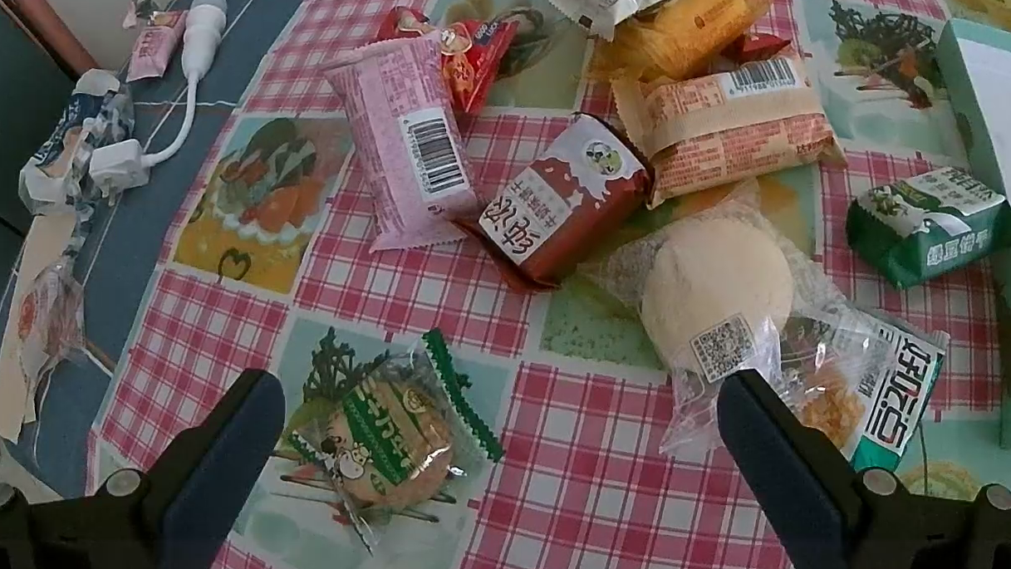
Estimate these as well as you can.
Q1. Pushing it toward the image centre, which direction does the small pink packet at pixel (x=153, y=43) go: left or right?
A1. right

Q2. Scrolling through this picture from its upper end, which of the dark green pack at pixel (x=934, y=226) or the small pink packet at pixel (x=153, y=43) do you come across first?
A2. the small pink packet

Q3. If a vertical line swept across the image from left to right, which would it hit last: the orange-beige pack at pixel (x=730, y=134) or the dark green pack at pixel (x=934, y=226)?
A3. the dark green pack

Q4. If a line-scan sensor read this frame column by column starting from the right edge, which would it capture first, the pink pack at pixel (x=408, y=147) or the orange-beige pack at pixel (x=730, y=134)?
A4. the orange-beige pack

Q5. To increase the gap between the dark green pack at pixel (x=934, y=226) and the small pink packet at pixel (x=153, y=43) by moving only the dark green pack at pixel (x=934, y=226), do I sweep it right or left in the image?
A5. right

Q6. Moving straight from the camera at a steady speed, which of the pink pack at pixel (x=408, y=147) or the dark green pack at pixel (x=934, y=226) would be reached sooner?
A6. the dark green pack

